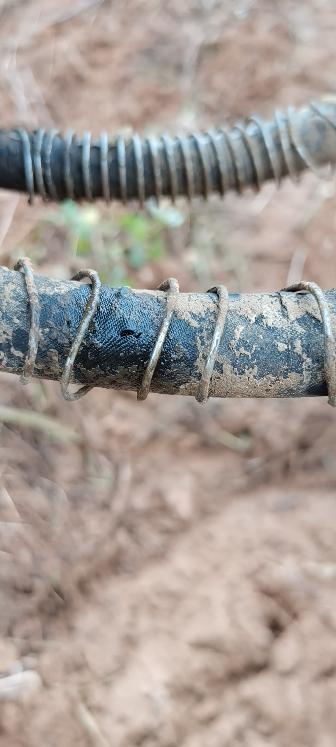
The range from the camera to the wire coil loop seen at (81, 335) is 19 centimetres.
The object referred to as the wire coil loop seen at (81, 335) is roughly 3 centimetres long.
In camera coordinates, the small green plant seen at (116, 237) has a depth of 45 centimetres.
